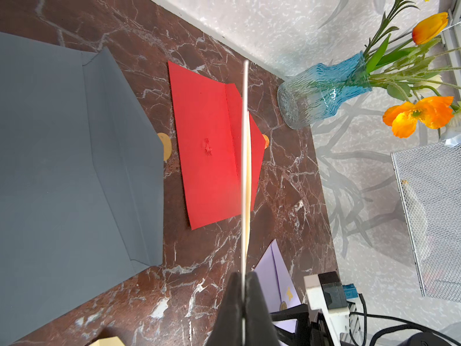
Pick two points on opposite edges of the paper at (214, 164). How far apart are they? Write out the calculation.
Actual size ≈ 22.0 cm
Opposite edges: (204, 76), (221, 220)
Apparent size = √((221 − 204)² + (220 − 76)²) = 145 px
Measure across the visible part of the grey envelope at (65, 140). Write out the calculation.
Actual size ≈ 22.3 cm
Opposite edges: (65, 48), (65, 312)
Apparent size = 312 − 48 = 264 px
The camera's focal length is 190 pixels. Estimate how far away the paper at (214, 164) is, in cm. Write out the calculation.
Depth = focal length × actual size / apparent size = 190 × 22.0 / 145 = 28.8 cm
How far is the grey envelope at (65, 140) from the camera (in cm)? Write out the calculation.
Depth = focal length × actual size / apparent size = 190 × 22.3 / 264 = 16.0 cm
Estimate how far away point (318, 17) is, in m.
0.426
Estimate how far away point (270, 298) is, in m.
0.349
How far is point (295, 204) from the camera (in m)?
0.486
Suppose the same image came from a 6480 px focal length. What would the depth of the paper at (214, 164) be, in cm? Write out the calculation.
Depth = focal length × actual size / apparent size = 6480 × 22.0 / 145 = 983.2 cm
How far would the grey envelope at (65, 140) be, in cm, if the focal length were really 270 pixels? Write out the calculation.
Depth = focal length × actual size / apparent size = 270 × 22.3 / 264 = 22.8 cm
